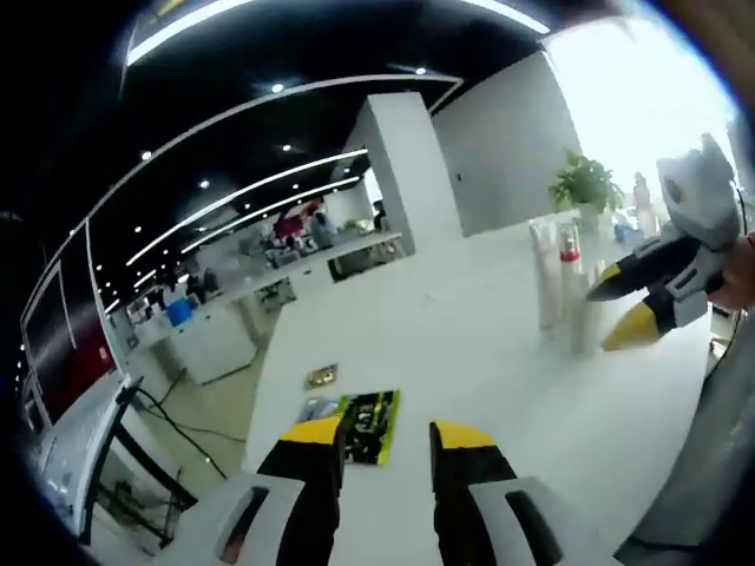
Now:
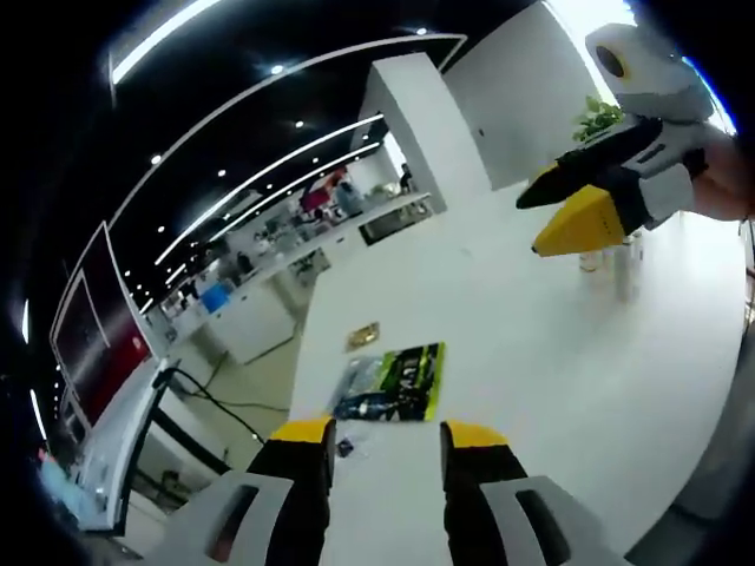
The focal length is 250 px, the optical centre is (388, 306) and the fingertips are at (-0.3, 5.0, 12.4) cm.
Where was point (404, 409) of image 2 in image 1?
[358, 452]
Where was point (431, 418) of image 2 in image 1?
[383, 462]
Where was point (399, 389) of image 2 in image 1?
[354, 433]
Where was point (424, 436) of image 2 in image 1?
[377, 479]
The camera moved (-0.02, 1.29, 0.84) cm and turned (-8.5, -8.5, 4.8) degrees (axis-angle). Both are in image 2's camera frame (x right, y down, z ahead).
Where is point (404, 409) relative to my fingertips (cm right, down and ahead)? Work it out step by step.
In image 1: (358, 452)
Lens distortion: too large to triangulate
Depth by eye ≈ 26.7 cm
Right of the camera ≈ 1.7 cm
Down from the camera ≈ 11.7 cm
From the fingertips = (right, down, depth) - fingertips = (1.7, 11.7, 26.7) - (-0.3, 5.0, 12.4) = (2.0, 6.7, 14.3) cm
Would closing now pinch that exact spot? no
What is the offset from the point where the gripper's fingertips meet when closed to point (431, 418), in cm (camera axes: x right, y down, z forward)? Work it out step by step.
In image 1: (383, 462)
Lens distortion: too large to triangulate
Depth by eye ≈ 24.2 cm
Right of the camera ≈ 4.4 cm
Down from the camera ≈ 11.7 cm
From the fingertips = (right, down, depth) - fingertips = (4.4, 11.7, 24.2) - (-0.3, 5.0, 12.4) = (4.7, 6.7, 11.8) cm
Would closing now pinch that exact spot? no
